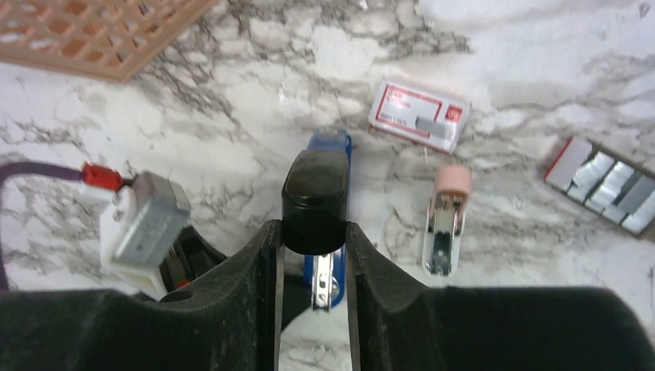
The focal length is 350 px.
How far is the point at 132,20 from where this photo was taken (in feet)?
0.907

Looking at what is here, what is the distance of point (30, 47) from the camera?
0.249 m

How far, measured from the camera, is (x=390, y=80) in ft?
0.893

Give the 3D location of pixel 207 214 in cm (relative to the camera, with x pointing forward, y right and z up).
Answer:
(33.7, -11.7, -2.8)

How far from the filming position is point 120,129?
1.163 feet

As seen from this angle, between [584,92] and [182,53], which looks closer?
[584,92]

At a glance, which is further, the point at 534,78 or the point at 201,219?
the point at 201,219

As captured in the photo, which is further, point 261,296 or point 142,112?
point 142,112

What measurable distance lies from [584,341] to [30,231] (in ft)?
1.777

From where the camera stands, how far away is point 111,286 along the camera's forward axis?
38.7cm

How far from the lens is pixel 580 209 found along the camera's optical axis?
0.247m

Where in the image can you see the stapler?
(330, 144)

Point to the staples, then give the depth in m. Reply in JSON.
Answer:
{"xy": [613, 179], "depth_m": 0.233}

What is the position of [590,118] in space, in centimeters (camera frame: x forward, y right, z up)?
(23.8, 18.3, 4.7)

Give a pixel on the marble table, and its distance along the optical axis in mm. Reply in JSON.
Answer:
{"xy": [507, 40], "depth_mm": 246}

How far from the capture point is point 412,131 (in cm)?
25.8

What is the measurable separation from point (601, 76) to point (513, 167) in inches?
3.17

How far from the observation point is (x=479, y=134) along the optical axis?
25.9 centimetres

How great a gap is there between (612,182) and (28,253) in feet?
1.957

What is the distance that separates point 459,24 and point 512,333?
0.889 feet
